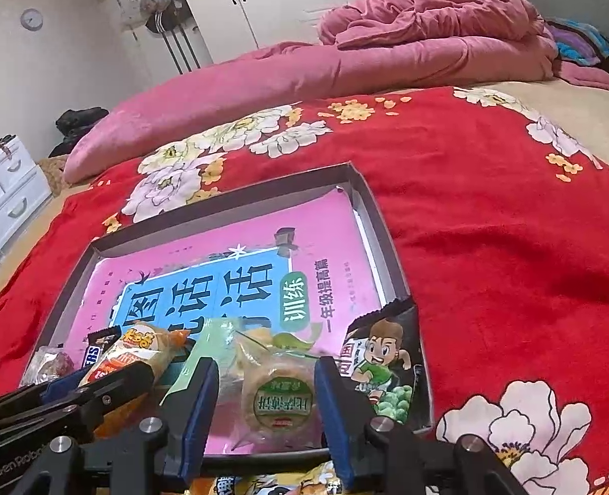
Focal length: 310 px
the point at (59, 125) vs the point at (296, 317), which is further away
The point at (59, 125).
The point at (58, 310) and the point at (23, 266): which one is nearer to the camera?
The point at (58, 310).
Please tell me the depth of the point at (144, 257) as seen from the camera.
11.5 in.
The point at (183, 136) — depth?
22.7 in.
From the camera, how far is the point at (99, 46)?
78.5 in.
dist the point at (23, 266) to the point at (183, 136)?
16.0 in.
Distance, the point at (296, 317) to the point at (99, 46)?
129.3 in.
